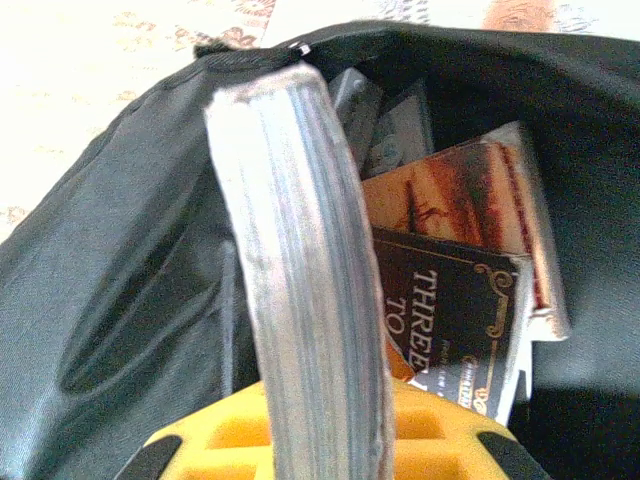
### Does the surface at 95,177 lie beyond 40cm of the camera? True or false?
False

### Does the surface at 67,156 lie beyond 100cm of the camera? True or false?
False

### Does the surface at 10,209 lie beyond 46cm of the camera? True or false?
True

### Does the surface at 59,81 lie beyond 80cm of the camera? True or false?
False

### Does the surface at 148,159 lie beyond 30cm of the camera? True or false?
False

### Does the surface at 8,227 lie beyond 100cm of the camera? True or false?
False

